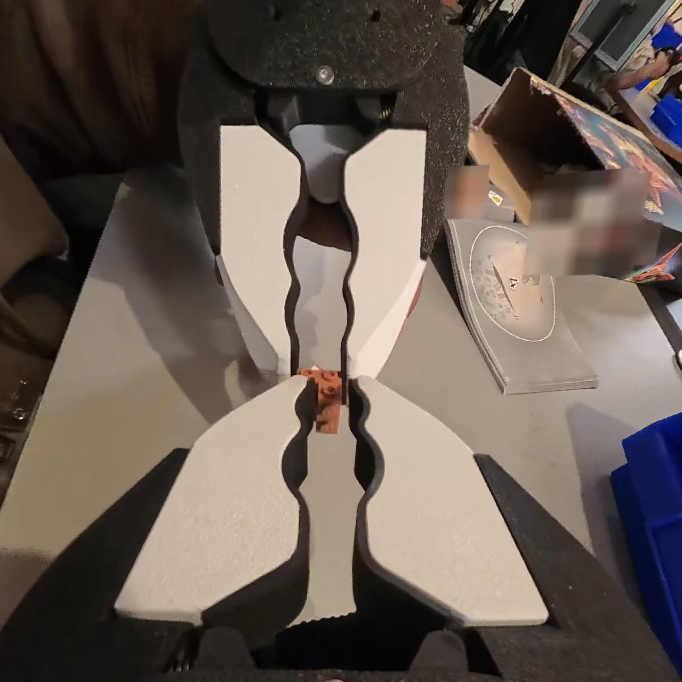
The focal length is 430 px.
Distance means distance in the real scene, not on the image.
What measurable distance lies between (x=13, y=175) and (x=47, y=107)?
0.198 feet

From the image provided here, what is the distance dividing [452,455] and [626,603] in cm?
4.0

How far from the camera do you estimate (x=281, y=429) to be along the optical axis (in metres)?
0.099

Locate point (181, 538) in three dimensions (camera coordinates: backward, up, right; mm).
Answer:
(-69, -35, -28)

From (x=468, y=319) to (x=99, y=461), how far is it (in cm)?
27.0

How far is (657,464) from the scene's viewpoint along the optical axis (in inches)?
10.29

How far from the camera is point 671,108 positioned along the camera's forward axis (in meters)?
2.262

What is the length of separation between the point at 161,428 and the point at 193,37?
14.2cm

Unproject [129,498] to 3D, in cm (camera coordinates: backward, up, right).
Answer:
(-7.7, -3.1, -4.0)

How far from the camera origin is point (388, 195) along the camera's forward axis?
150mm

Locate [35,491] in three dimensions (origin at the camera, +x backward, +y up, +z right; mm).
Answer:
(-150, -57, -113)

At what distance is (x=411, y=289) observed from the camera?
15.1 centimetres

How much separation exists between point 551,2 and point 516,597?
2.734 m

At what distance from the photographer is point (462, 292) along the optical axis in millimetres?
349

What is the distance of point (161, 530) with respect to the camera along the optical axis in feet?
0.231

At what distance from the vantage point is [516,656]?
5.3cm

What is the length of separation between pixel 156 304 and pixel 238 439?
156 millimetres

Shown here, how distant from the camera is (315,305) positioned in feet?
0.919
